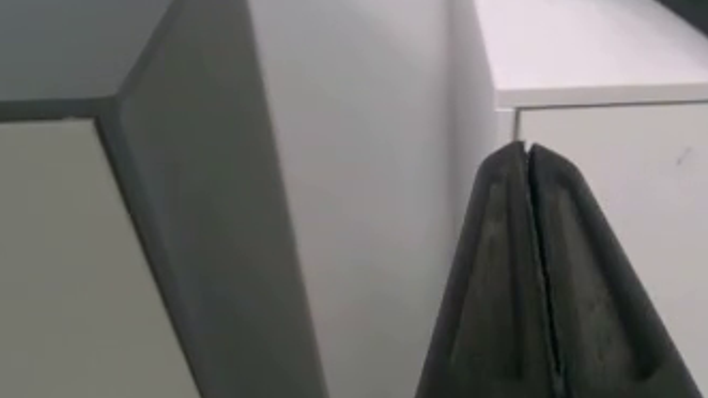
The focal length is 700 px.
depth of the surface at (525, 103)
Give it in cm. Answer in JSON. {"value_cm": 22.3}
For this photo, is the surface at (95, 309) or the surface at (93, 71) closer to the camera? Answer in JSON. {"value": "surface at (93, 71)"}
If I drew a straight line from the surface at (525, 103) to the surface at (95, 309), how long would it be? Give it in cm. Answer in JSON. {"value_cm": 18.9}
